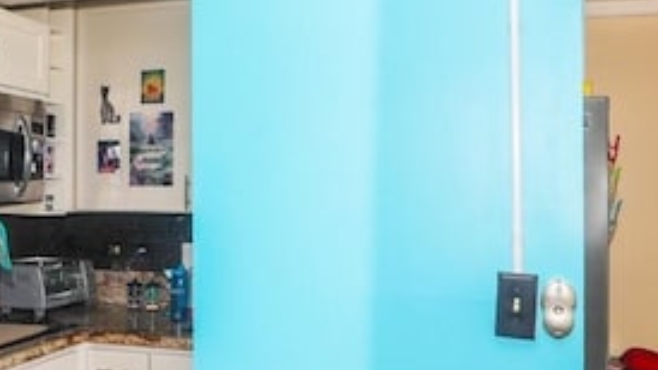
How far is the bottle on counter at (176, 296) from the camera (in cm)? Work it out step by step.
Endpoints: (179, 263), (184, 329)
Physical span ≈ 28.8 cm
Span in pixels = √((184 - 179)² + (329 - 263)²) = 66 px
Focal length ≈ 690 px
Depth = focal length × physical span / span in pixels = 690 × 28.8 / 66 = 301.1 cm
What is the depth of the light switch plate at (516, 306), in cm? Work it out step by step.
Endpoints: (518, 272), (514, 339)
Physical span ≈ 14.4 cm
Span in pixels = √((518 - 514)² + (339 - 272)²) = 67 px
Depth = focal length × physical span / span in pixels = 690 × 14.4 / 67 = 148.3 cm
